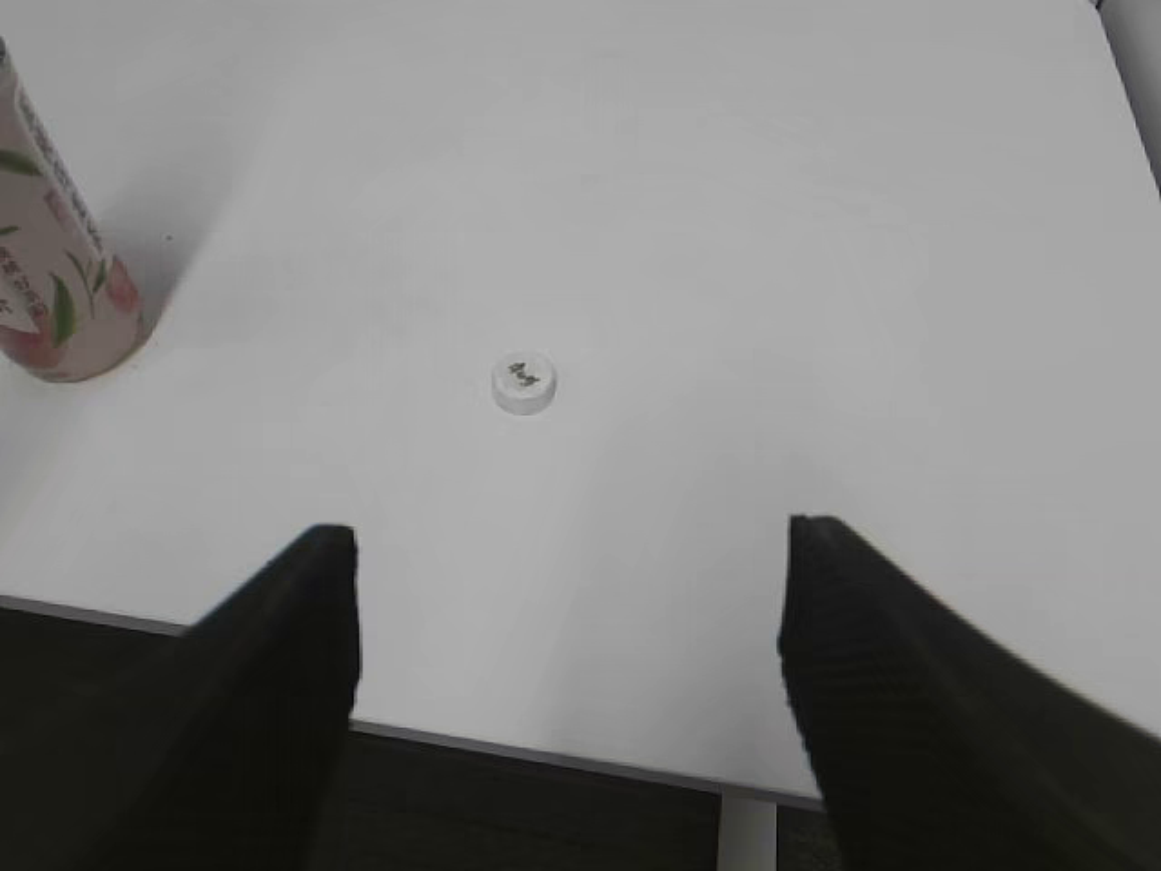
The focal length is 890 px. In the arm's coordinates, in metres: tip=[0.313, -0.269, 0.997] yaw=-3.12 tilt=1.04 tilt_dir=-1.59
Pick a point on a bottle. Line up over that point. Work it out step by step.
Bottle: pixel (69, 303)
Where the gripper would land: (521, 861)
Offset right in the image ~ -0.196 m
Offset up in the image ~ 0.211 m
Image right, in the arm's axes = (cos(yaw), sin(yaw)) = (cos(-3.12), sin(-3.12)) = (-1.000, -0.022)
Image up, in the arm's axes = (-sin(yaw), cos(yaw)) = (0.022, -1.000)
Move = offset right * image right + offset up * image up = -0.196 * (-1.000, -0.022) + 0.211 * (0.022, -1.000) = (0.201, -0.207) m
Target = tip + move = (0.313, -0.269) + (0.201, -0.207) = (0.514, -0.476) m
Distance to move = sqrt(0.201**2 + (-0.207)**2) = 0.289 m
Lined up to begin with (within 0.02 m)? 0.289 >= 0.02, so no
